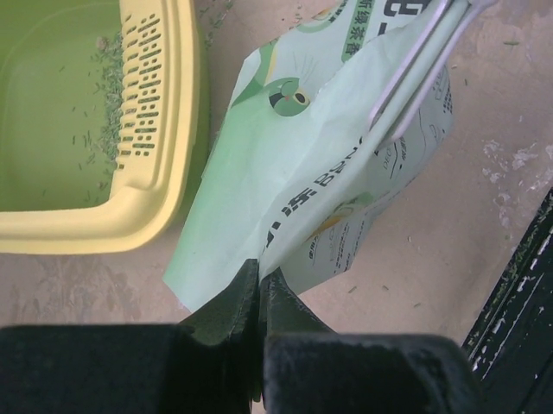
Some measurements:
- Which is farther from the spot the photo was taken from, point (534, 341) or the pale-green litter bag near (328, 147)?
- Point (534, 341)
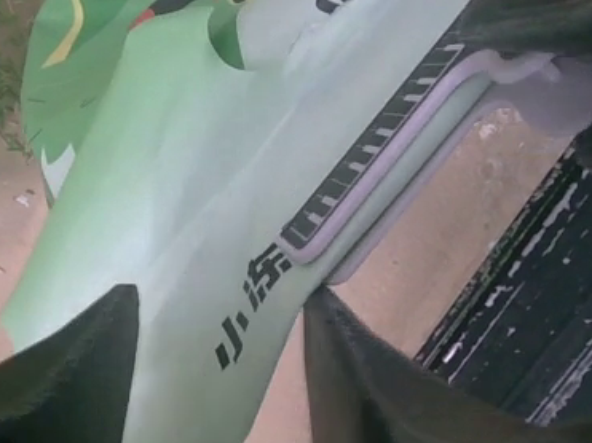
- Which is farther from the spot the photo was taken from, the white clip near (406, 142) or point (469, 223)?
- Point (469, 223)
